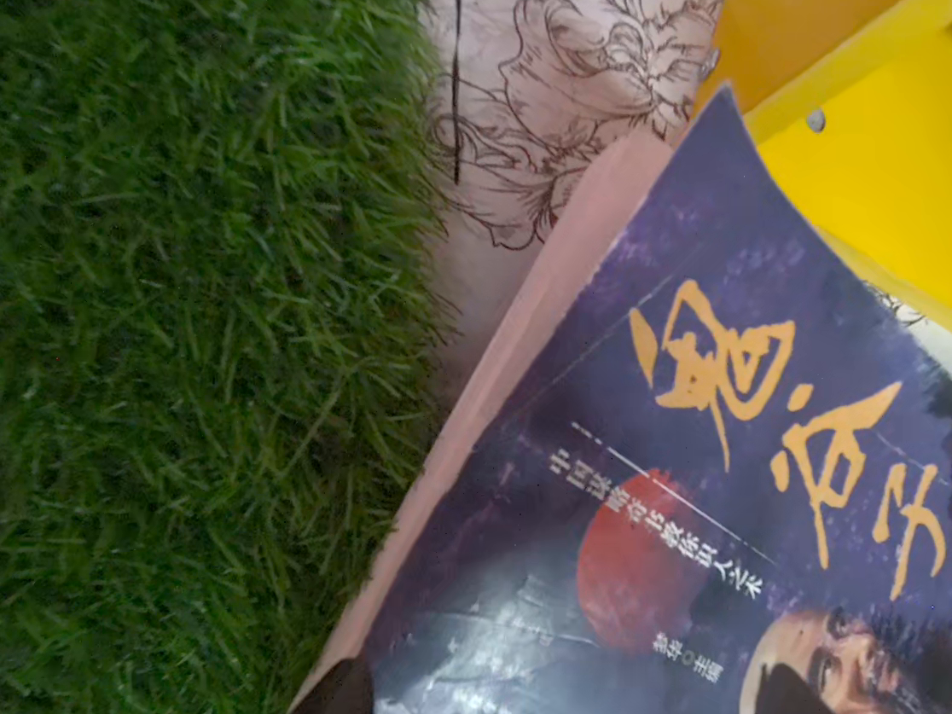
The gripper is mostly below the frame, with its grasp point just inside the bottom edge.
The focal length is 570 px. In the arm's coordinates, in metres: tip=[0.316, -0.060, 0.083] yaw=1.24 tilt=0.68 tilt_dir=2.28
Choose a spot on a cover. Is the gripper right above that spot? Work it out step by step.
Cover: pixel (739, 493)
Where the gripper would land: (508, 646)
Gap right in the picture ~ 0.056 m
Gap up in the picture ~ 0.028 m
Picture right, in the arm's axes = (cos(yaw), sin(yaw)) = (cos(1.24), sin(1.24)) = (0.325, 0.946)
Picture up, in the arm's axes = (-sin(yaw), cos(yaw)) = (-0.946, 0.325)
Move = gap right * picture right + gap up * picture up = 0.056 * (0.325, 0.946) + 0.028 * (-0.946, 0.325) = (-0.008, 0.062) m
Goal = tip + move = (0.316, -0.060) + (-0.008, 0.062) = (0.308, 0.002) m
Length of the move = sqrt((-0.008)**2 + 0.062**2) = 0.063 m
Lined up (within 0.02 m)? 0.063 >= 0.02, so no
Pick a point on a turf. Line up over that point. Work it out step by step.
Turf: pixel (107, 319)
Where the gripper would land: (508, 646)
Gap right in the picture ~ -0.079 m
Gap up in the picture ~ 0.063 m
Picture right, in the arm's axes = (cos(yaw), sin(yaw)) = (cos(1.24), sin(1.24)) = (0.325, 0.946)
Picture up, in the arm's axes = (-sin(yaw), cos(yaw)) = (-0.946, 0.325)
Move = gap right * picture right + gap up * picture up = -0.079 * (0.325, 0.946) + 0.063 * (-0.946, 0.325) = (-0.085, -0.054) m
Goal = tip + move = (0.316, -0.060) + (-0.085, -0.054) = (0.231, -0.114) m
Length of the move = sqrt((-0.085)**2 + (-0.054)**2) = 0.101 m
Already lined up (within 0.02 m)? 0.101 >= 0.02, so no
